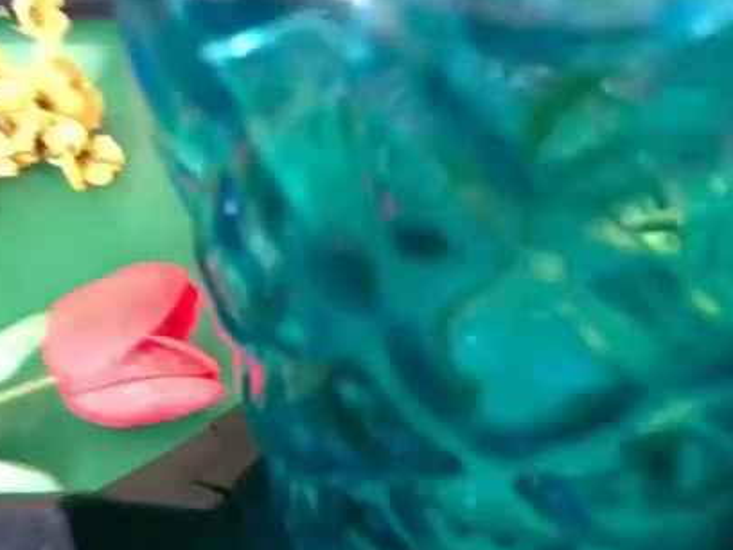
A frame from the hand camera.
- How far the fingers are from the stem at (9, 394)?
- ~14.8cm
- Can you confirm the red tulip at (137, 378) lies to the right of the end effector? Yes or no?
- no
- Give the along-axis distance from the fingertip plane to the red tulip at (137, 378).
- ~5.1cm
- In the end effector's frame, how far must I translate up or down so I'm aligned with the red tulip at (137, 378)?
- down 2.9cm
